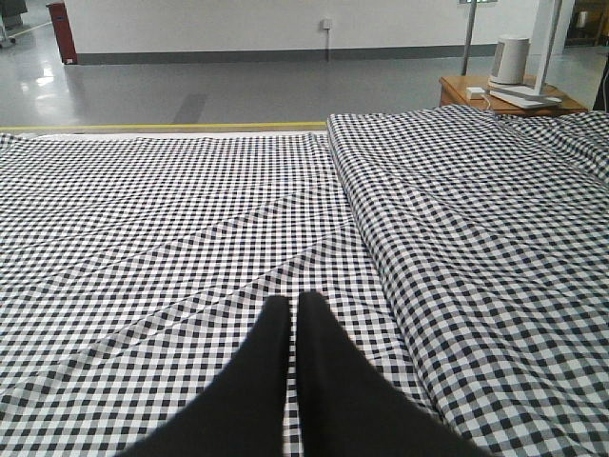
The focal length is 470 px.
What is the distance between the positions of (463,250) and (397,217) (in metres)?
0.144

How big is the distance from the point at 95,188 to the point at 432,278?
2.854ft

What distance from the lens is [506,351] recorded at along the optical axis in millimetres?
574

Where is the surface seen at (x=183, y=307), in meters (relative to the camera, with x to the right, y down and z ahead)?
(-0.184, 0.160, 0.780)

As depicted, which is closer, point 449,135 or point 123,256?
point 123,256

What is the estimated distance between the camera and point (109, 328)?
74.3 cm

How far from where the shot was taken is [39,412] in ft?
2.008

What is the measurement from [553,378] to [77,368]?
61.9cm

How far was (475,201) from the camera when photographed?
0.915 m

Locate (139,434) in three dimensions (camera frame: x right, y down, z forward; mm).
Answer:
(-191, 276, 584)

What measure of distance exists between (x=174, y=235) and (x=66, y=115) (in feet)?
9.741

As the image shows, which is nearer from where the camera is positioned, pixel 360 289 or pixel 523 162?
pixel 360 289

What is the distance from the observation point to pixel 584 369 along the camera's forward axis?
0.547m

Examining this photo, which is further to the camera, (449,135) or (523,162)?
(449,135)

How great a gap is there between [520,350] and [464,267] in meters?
0.174

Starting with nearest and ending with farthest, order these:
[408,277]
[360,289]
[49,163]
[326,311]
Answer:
[326,311] → [408,277] → [360,289] → [49,163]

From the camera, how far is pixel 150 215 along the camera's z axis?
3.463 ft

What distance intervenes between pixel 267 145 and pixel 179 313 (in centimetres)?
76.3

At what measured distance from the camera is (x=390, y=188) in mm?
978

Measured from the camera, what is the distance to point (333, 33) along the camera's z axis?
15.350 ft

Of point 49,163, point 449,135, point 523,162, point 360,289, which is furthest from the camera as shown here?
point 49,163

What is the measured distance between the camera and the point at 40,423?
598mm

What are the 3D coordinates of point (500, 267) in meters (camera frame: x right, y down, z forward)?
(0.317, 0.088, 0.733)
